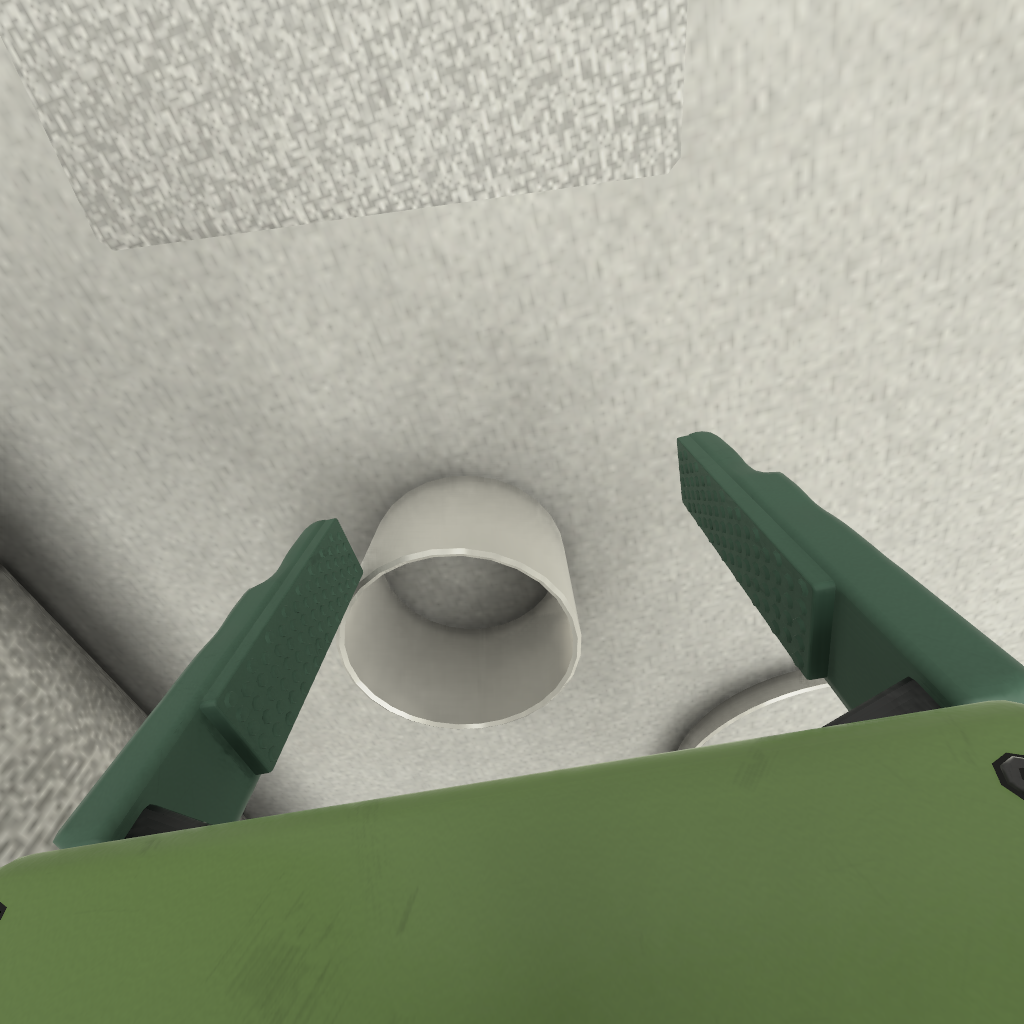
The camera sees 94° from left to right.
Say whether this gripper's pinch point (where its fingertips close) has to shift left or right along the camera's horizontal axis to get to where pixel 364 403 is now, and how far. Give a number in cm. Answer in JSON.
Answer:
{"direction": "left", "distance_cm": 5.7}

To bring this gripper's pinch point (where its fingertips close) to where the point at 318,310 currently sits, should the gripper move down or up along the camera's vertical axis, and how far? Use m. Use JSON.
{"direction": "up", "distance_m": 0.072}

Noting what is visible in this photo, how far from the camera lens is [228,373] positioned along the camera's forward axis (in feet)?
0.589

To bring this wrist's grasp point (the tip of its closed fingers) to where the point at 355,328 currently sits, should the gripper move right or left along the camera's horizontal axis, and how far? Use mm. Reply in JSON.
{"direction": "left", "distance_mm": 56}

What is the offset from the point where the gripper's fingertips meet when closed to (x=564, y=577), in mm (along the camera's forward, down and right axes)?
(31, 25, 21)

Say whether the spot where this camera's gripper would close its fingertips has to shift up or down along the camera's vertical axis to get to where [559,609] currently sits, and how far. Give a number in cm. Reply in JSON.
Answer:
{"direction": "down", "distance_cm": 4.4}

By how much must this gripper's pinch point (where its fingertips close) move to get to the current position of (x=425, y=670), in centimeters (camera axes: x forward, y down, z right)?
(6.7, 7.2, -3.8)

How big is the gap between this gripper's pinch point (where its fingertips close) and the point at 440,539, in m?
0.027

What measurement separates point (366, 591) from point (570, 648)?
88 mm

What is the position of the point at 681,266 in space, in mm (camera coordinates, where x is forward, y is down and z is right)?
(164, -85, 59)

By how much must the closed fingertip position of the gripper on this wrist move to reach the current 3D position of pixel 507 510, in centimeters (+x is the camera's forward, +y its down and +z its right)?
(3.6, 0.0, -0.1)

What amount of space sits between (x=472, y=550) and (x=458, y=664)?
92 mm

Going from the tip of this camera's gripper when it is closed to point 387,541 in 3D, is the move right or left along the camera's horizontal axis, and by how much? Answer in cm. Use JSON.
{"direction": "left", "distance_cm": 4.4}

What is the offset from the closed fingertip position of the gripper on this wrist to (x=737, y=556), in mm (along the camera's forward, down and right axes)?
(-41, 11, 51)

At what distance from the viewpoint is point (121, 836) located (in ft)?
0.226

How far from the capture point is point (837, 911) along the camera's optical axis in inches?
1.26

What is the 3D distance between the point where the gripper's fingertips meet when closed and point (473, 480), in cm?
5.5

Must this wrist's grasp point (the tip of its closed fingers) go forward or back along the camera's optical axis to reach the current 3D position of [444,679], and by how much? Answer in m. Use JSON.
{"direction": "forward", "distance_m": 0.067}

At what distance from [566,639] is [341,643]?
0.280 ft

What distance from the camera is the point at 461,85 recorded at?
0.456 feet
